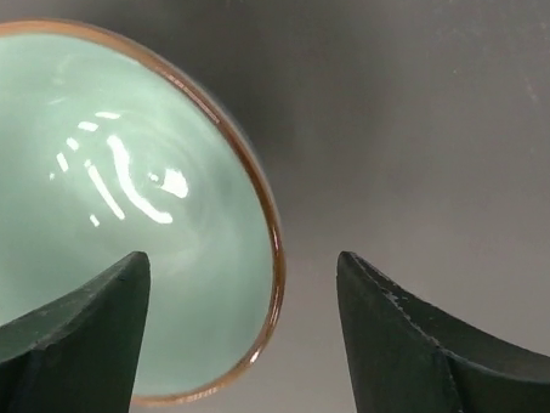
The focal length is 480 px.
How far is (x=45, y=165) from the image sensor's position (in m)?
0.15

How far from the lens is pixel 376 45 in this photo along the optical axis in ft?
0.49

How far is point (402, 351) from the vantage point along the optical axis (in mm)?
88

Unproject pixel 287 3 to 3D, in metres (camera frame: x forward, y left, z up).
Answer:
(0.151, -0.004, 0.065)

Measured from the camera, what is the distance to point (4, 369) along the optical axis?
2.39 inches

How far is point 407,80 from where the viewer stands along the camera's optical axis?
6.02 inches

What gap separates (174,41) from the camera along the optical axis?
0.17 meters

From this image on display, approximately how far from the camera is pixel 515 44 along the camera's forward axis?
14.2cm

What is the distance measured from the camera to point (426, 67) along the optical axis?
150 mm

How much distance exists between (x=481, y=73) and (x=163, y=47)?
4.18 inches

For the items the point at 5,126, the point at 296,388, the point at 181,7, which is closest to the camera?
the point at 5,126

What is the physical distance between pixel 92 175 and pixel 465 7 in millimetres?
126

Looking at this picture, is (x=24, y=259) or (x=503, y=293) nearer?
(x=24, y=259)

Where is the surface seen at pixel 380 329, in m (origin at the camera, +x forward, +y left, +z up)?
(0.102, -0.022, -0.026)

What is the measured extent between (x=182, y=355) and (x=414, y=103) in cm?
10.9

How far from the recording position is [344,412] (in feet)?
0.72

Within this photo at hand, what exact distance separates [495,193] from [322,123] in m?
0.06

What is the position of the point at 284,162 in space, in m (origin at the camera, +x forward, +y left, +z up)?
(0.175, -0.003, 0.016)

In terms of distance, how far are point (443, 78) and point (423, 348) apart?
99 millimetres

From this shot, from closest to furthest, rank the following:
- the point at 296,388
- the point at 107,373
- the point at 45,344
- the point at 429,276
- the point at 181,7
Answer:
the point at 45,344
the point at 107,373
the point at 181,7
the point at 429,276
the point at 296,388

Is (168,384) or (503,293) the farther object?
(503,293)

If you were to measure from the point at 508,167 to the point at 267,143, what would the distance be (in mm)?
81
